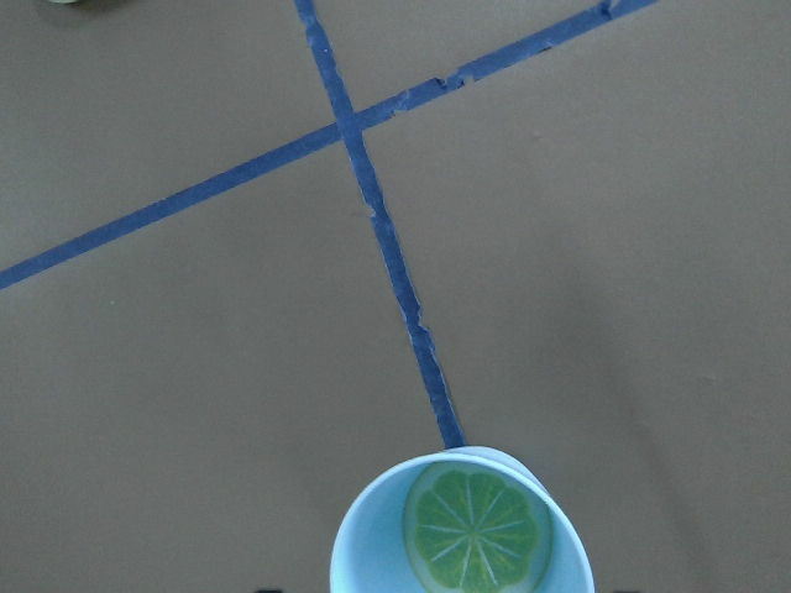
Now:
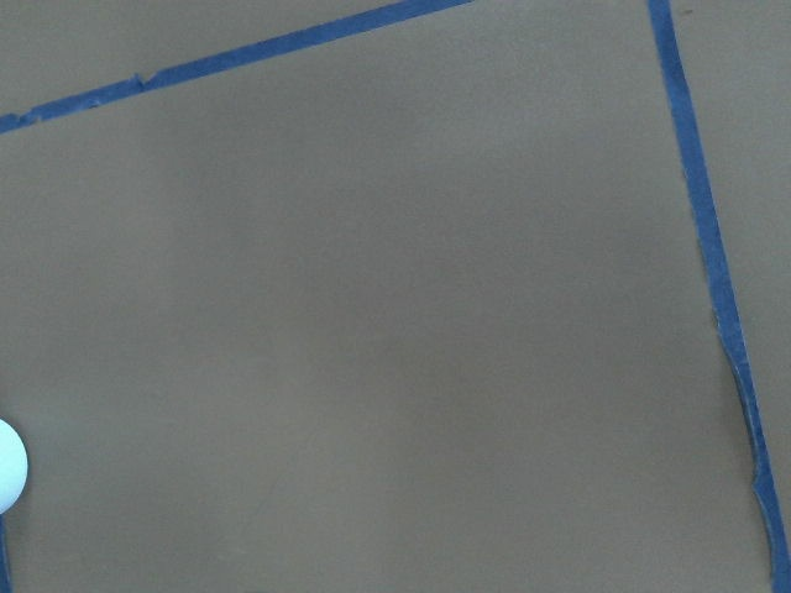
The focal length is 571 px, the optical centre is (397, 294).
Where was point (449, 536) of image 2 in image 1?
out of view
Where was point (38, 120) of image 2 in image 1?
[470, 80]
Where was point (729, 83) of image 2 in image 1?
out of view
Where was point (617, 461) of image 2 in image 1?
out of view
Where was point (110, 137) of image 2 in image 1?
[577, 80]
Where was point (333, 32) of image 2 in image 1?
out of view
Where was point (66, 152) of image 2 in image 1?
[517, 108]
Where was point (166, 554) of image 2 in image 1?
out of view
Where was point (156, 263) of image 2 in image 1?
[676, 218]
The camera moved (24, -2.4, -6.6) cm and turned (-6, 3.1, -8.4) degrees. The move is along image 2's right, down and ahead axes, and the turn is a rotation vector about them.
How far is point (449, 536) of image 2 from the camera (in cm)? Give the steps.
Match in image 1: out of view, so can't triangulate
Depth ≈ 28.0 cm
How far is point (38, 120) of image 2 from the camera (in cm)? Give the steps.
Match in image 1: (470, 80)
Lens distortion: small
With the camera's turn undone = (470, 80) rotated by (6, -3.1, 8.4) degrees = (478, 22)
Disparity in x = 478 - 38 = 440 px
Pixels from centre = 478 - 397 = 81 px
Depth = (focal length × move right - pixels from centre × move ahead) / disparity = (571 × 24 - 81 × (-6.6)) / 440 = (13704 - (-534.6)) / 440 = 14238.6 / 440 = 32.4 cm
